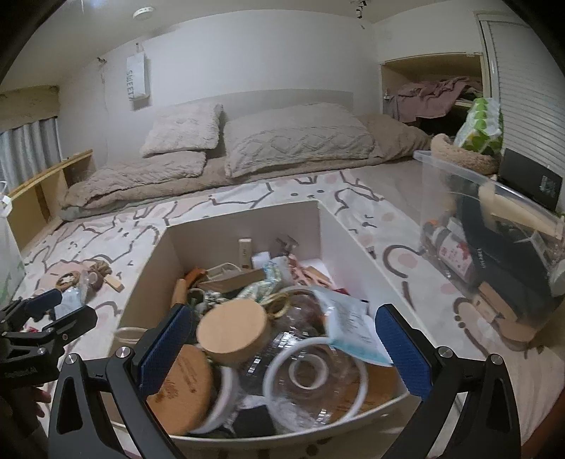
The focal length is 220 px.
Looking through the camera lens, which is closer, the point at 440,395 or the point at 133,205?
the point at 440,395

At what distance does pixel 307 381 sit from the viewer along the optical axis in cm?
14.2

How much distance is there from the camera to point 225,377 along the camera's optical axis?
146 mm

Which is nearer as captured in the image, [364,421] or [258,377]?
[364,421]

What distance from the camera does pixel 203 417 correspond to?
11.7 centimetres

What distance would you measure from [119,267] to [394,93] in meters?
1.605

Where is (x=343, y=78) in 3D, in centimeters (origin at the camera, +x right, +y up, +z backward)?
(35.8, 101.2, -102.1)

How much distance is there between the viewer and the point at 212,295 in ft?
0.734

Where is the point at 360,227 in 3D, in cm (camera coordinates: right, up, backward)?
(17.0, 3.5, -47.0)

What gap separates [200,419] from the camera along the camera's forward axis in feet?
0.373

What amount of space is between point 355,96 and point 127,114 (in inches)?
55.31

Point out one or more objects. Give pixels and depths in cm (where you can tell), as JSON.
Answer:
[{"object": "wooden shelf", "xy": [42, 198]}, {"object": "white box", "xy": [339, 233], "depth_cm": 28.3}, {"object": "clear plastic bin", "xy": [494, 230]}, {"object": "wooden lid", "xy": [231, 328], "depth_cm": 17.3}]

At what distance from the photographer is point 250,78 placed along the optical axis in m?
0.947

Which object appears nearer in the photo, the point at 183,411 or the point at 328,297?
the point at 183,411

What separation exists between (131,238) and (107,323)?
0.330m

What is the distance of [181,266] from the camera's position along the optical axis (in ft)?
1.174

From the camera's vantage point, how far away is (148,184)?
2.488 feet

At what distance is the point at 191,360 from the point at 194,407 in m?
0.046
